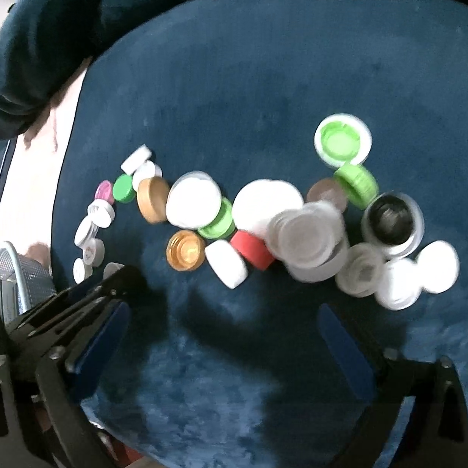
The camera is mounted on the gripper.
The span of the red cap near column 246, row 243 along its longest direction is 0.03 m.
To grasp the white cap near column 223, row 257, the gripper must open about 0.02 m.
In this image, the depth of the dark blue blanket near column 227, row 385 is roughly 0.16 m.
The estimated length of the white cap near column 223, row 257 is 0.03 m.
